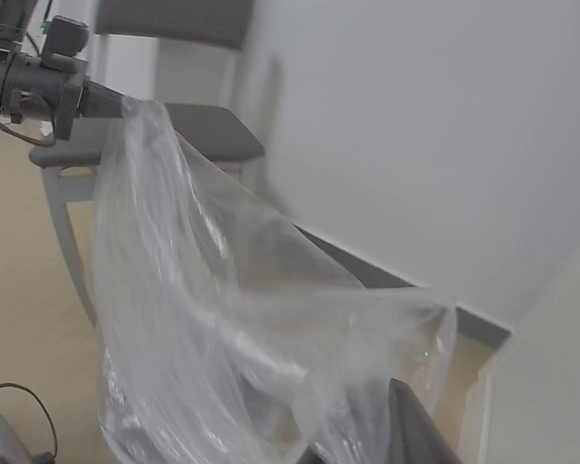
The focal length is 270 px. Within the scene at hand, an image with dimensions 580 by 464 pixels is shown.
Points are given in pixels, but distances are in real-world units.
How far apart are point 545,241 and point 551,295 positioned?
0.240 meters

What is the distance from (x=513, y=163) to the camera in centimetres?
48.2

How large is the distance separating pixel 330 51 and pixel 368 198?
16.67 inches

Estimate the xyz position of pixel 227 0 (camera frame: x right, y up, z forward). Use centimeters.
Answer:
(-19.5, 56.9, 58.6)

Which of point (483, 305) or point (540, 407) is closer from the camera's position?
point (540, 407)

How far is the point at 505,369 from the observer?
38.6 centimetres

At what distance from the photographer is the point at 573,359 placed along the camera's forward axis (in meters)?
0.208

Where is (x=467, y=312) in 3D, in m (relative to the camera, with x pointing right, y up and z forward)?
(0.513, -0.243, 0.674)

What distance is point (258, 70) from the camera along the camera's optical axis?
2.707ft

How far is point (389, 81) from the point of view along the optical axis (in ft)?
1.973

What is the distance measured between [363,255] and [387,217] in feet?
0.510

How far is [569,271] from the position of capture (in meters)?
0.301

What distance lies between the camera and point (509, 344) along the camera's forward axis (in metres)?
0.416

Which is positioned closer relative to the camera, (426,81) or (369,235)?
(426,81)

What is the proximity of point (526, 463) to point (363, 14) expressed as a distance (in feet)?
3.125

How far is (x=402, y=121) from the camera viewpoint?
0.618 metres

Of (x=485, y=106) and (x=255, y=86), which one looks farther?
(x=255, y=86)

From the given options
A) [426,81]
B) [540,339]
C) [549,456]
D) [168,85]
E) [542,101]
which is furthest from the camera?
[168,85]

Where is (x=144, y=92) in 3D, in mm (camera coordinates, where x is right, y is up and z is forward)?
(-437, 388, 736)

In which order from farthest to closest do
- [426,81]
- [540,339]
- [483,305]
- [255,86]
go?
1. [255,86]
2. [483,305]
3. [426,81]
4. [540,339]

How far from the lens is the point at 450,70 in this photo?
0.504m

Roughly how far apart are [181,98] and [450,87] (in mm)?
740

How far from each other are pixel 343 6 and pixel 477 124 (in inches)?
18.49
